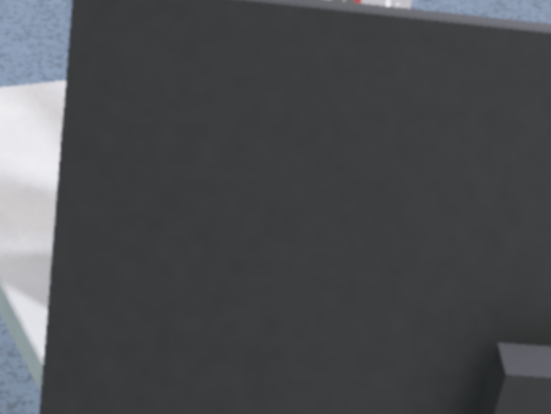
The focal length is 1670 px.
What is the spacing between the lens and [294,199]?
2.601 ft

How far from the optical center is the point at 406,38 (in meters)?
0.746

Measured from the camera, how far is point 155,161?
77.6 cm

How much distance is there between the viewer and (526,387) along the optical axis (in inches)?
32.86

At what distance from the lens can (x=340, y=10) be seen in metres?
0.736

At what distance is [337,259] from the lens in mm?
815

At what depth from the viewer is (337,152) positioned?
779 mm
